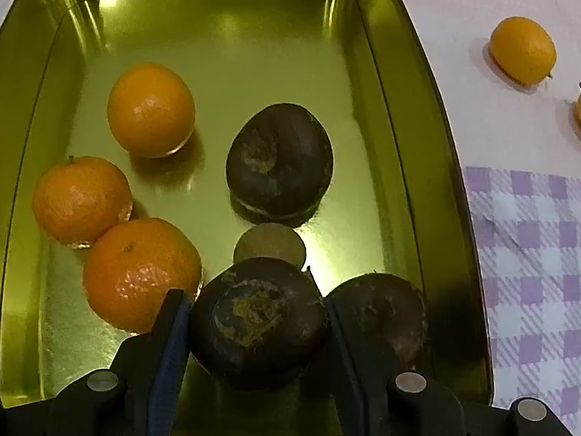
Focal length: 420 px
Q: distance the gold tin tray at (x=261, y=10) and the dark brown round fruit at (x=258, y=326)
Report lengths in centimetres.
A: 17.4 cm
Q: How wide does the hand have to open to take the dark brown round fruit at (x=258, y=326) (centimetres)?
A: 3.4 cm
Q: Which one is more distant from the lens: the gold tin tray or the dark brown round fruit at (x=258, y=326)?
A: the gold tin tray
